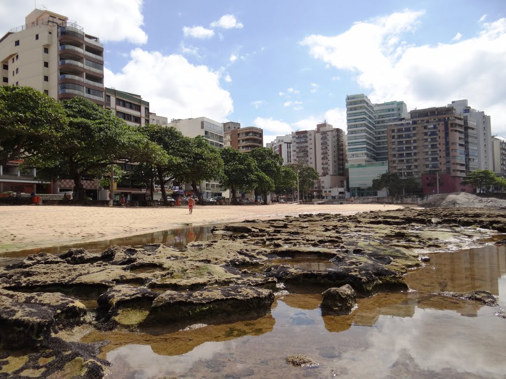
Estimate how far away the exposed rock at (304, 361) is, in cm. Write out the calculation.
Edges: (285, 361), (317, 362)
Real size ≈ 31.4 cm
Size in the image = √((317 - 285)² + (362 - 361)²) = 32 px
Focal length ≈ 320 px
Depth = focal length × real size / size in the image = 320 × 31.4 / 32 = 314.0 cm
